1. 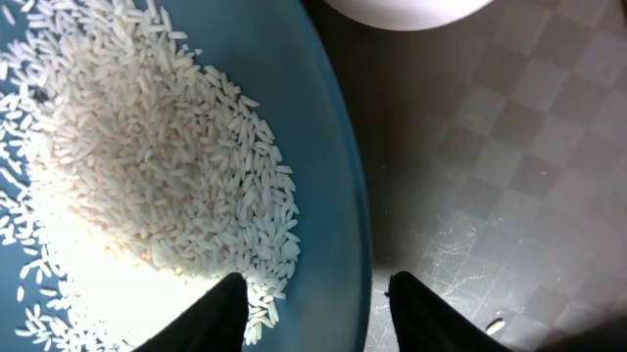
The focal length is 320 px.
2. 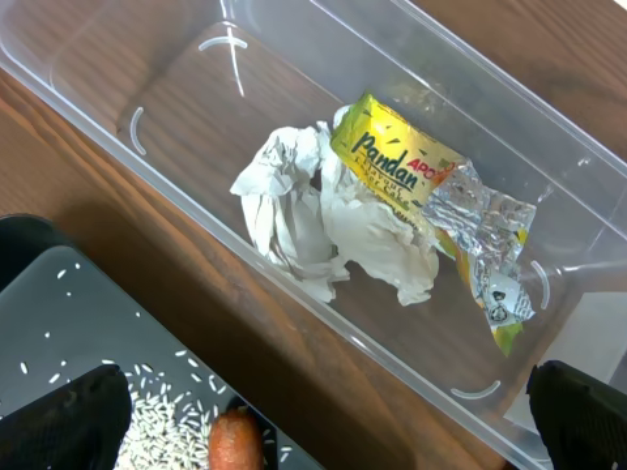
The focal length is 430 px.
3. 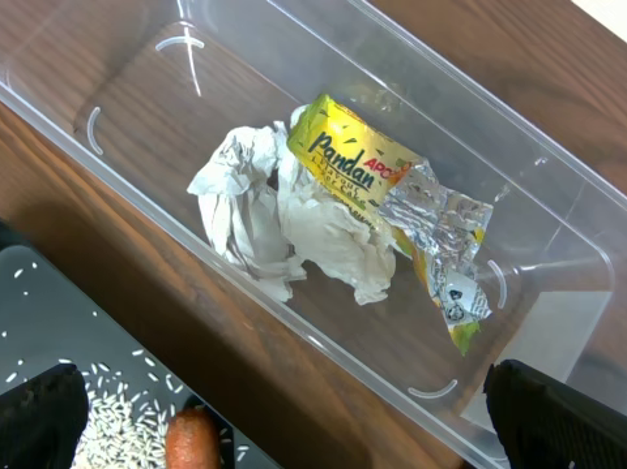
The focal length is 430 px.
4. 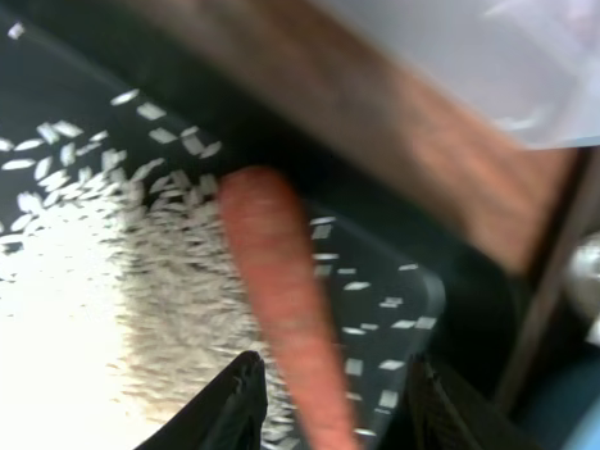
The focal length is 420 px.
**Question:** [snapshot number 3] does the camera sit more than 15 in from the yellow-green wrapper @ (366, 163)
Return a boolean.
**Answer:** false

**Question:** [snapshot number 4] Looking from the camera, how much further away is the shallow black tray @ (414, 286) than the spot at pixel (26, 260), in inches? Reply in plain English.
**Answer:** Relative to the spot at pixel (26, 260), the shallow black tray @ (414, 286) is further back by 1.8 in.

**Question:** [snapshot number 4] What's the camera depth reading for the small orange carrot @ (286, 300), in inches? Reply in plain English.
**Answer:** The camera depth at the small orange carrot @ (286, 300) is 5.3 in.

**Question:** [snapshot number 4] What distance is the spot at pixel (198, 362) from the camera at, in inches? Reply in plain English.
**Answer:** In camera coordinates, the spot at pixel (198, 362) has a depth of 5.9 in.

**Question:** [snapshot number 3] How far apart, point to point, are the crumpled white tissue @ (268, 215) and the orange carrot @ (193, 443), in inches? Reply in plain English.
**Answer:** The straight-line distance between the crumpled white tissue @ (268, 215) and the orange carrot @ (193, 443) is 4.9 in.

